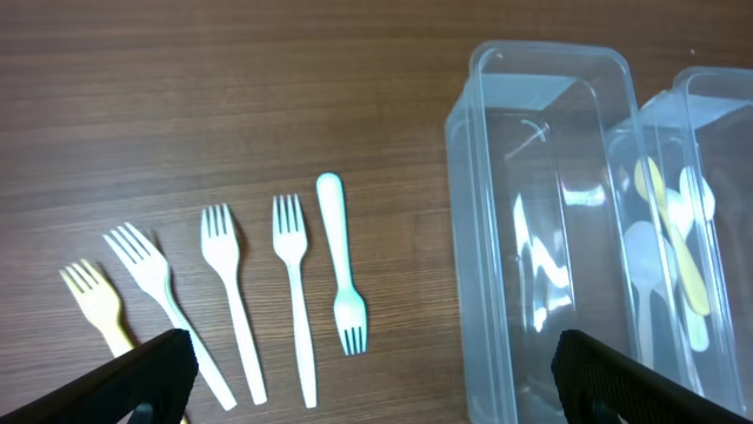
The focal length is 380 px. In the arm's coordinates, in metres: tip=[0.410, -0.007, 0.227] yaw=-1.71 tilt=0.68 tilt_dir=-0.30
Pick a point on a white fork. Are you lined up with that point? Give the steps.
White fork: at (288, 230)
Spot straight below the gripper: (339, 312)
Error right in the picture: about -0.046 m
Error up in the picture: about 0.068 m
Picture right, in the arm's axes = (cos(yaw), sin(yaw)) = (cos(-1.71), sin(-1.71)) = (-0.139, -0.990)
Picture up, in the arm's axes = (-sin(yaw), cos(yaw)) = (0.990, -0.139)
Move = error right * picture right + error up * picture up = -0.046 * (-0.139, -0.990) + 0.068 * (0.990, -0.139) = (0.074, 0.036) m
Target = tip + move = (0.410, -0.007) + (0.074, 0.036) = (0.484, 0.029) m
Distance to move = sqrt(0.074^2 + 0.036^2) = 0.082 m
Lined up (within 0.02 m)? 0.082 >= 0.02, so no
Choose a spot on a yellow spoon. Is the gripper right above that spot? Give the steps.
Yellow spoon: at (694, 284)
Spot straight below the gripper: (339, 312)
Error right in the picture: about 0.349 m
Error up in the picture: about 0.026 m
Picture right, in the arm's axes = (cos(yaw), sin(yaw)) = (cos(-1.71), sin(-1.71)) = (-0.139, -0.990)
Picture up, in the arm's axes = (-sin(yaw), cos(yaw)) = (0.990, -0.139)
Move = error right * picture right + error up * picture up = 0.349 * (-0.139, -0.990) + 0.026 * (0.990, -0.139) = (-0.023, -0.349) m
Target = tip + move = (0.410, -0.007) + (-0.023, -0.349) = (0.387, -0.356) m
Distance to move = sqrt((-0.023)^2 + (-0.349)^2) = 0.350 m
Lined up (within 0.02 m)? 0.350 >= 0.02, so no
